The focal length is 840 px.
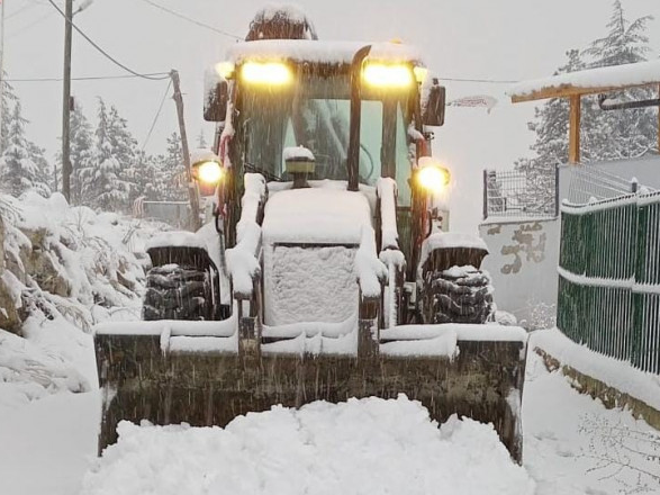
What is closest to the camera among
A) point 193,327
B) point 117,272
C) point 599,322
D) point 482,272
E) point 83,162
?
point 193,327

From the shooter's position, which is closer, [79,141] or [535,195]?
[535,195]

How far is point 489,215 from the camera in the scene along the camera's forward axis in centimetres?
2115

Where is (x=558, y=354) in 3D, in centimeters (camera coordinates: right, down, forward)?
(253, 119, 922)

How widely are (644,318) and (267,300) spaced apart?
3379 mm

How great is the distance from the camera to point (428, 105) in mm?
6392

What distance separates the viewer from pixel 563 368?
8973 millimetres

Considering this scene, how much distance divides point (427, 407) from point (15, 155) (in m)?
45.0

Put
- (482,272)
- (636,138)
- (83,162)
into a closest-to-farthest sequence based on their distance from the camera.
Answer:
(482,272)
(636,138)
(83,162)

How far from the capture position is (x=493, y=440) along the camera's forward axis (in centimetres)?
482

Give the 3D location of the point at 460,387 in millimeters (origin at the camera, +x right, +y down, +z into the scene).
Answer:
(795, 853, 5093)

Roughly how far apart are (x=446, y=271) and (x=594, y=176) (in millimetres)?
12373

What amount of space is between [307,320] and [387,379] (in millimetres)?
641

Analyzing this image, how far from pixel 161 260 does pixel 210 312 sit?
1.68 ft

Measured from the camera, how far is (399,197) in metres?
6.69

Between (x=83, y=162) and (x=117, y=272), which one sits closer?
(x=117, y=272)

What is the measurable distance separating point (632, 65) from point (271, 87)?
1292 cm

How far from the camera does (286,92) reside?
659 centimetres

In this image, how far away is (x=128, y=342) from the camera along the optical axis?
5055mm

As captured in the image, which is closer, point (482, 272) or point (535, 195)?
point (482, 272)

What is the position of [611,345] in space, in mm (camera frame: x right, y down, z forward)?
(2629, 920, 7782)

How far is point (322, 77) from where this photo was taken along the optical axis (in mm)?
6633

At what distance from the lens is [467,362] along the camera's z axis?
16.6 ft
